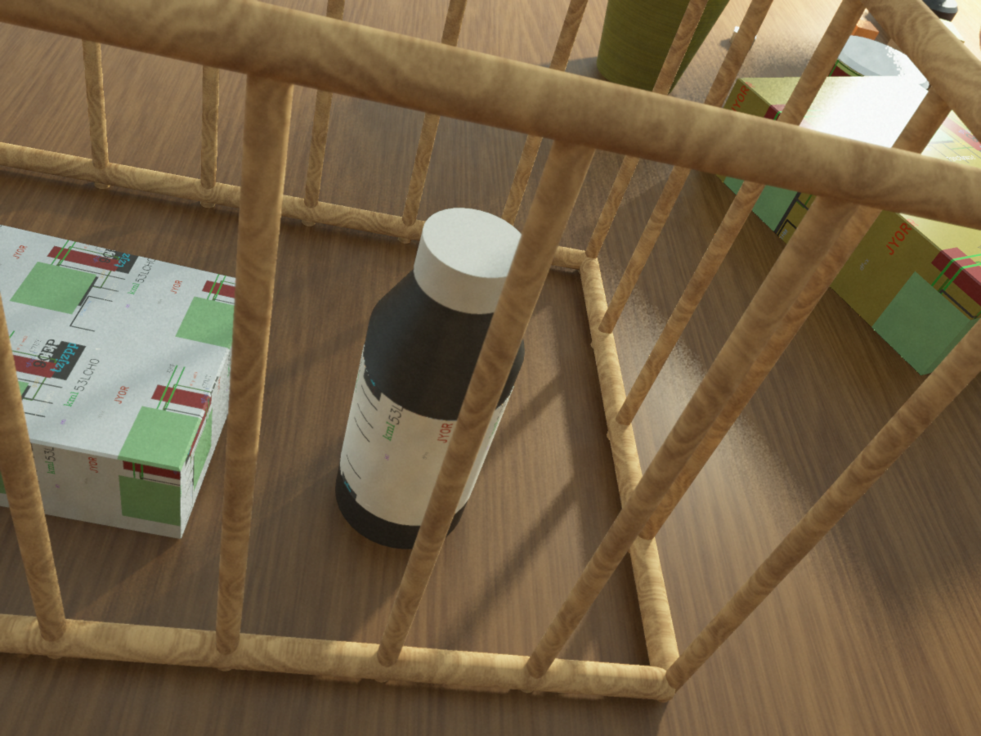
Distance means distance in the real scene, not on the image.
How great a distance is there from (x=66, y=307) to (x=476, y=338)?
146mm

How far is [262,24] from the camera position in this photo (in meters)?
0.114

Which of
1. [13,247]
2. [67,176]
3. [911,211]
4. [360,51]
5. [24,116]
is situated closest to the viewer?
[360,51]

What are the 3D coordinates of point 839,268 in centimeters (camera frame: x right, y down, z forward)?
(9.1, -2.6, 22.1)

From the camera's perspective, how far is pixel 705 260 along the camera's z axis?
0.953ft

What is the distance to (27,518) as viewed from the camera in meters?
0.192

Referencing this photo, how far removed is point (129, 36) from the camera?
113mm

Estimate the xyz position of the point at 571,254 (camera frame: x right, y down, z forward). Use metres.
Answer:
(0.041, -0.057, 0.425)

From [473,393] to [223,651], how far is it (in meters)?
0.127

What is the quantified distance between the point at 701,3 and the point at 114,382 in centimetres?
26.1

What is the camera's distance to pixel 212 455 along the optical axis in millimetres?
302

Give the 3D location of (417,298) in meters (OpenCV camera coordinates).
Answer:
(-0.020, -0.019, 0.234)

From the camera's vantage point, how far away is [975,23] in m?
0.965

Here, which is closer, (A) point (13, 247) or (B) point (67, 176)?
(A) point (13, 247)

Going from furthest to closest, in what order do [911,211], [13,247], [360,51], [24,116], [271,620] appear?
1. [24,116]
2. [13,247]
3. [271,620]
4. [911,211]
5. [360,51]

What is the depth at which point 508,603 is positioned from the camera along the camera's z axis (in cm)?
29.0

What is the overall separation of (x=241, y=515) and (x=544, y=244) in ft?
0.332

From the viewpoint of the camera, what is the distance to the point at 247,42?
114mm

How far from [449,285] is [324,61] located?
0.110 meters

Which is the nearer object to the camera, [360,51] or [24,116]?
[360,51]

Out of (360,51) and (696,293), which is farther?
(696,293)

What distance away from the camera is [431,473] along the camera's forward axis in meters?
0.264

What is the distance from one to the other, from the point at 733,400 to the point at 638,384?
78mm
